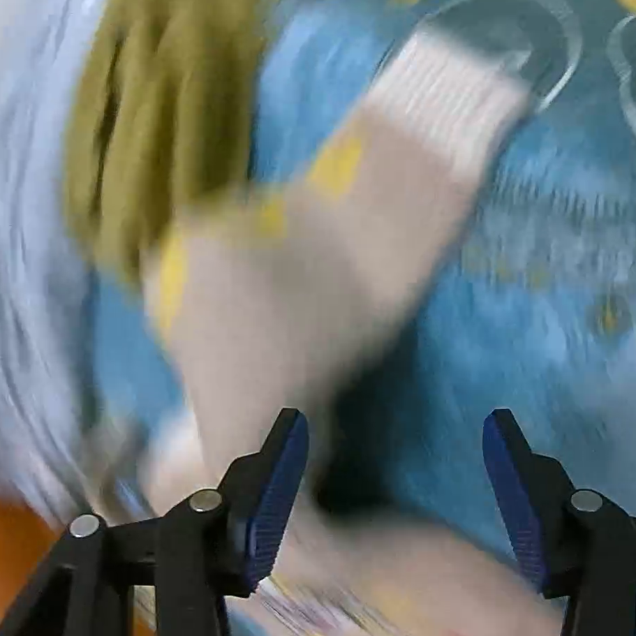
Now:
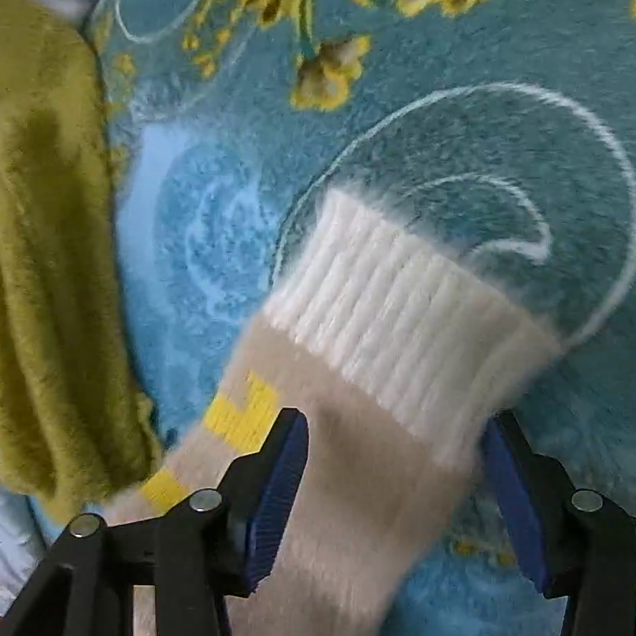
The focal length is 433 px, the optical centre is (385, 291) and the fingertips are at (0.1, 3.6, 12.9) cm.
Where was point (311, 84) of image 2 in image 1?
out of view
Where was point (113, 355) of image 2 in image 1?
[238, 159]
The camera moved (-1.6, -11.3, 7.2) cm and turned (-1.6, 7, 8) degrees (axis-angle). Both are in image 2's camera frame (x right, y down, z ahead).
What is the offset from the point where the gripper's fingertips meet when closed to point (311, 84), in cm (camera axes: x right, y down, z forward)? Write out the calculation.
Match in image 1: out of view, so can't triangulate
Depth by eye ≈ 13.7 cm
Right of the camera ≈ -2.6 cm
Down from the camera ≈ -7.2 cm
Offset = (right, down, depth) − fingertips = (-2.6, -7.2, 13.7) − (0.1, 3.6, 12.9) = (-2.7, -10.8, 0.8) cm
Between the fingers? no
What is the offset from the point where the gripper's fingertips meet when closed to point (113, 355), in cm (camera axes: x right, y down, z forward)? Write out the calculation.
Match in image 1: (238, 159)
Lens distortion: too large to triangulate
Depth by eye ≈ 19.3 cm
Right of the camera ≈ -14.3 cm
Down from the camera ≈ 3.4 cm
Offset = (right, down, depth) − fingertips = (-14.3, 3.4, 19.3) − (0.1, 3.6, 12.9) = (-14.4, -0.2, 6.4) cm
Between the fingers? no
